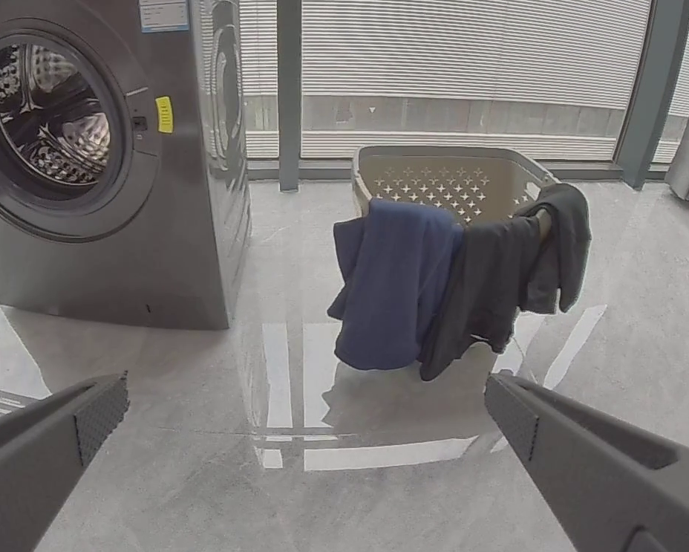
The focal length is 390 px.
what's the real distance point (150, 269) to point (311, 382)
Answer in cm. Answer in JSON.
Answer: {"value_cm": 36.9}
what's the real distance point (304, 165) to point (359, 29)
Answer in cm. Answer in JSON.
Answer: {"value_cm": 51.1}
what's the real distance point (410, 282) to point (145, 118)
Answer in cm. Answer in JSON.
Answer: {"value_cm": 46.5}
